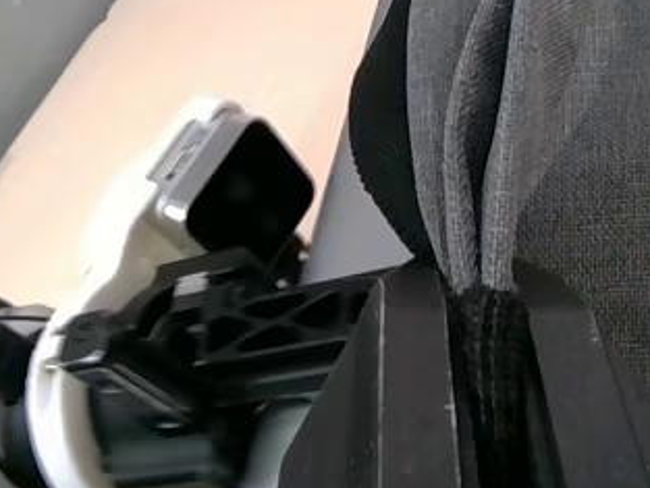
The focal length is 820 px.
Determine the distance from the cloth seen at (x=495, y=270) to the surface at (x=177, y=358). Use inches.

4 in

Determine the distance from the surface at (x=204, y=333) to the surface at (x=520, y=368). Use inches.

4 in

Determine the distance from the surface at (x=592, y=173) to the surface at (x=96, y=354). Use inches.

4 in

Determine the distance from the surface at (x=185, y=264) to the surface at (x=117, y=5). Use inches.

24 in

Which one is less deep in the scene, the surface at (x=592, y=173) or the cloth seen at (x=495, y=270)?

The cloth seen at (x=495, y=270)

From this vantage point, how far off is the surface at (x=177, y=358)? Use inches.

7 in

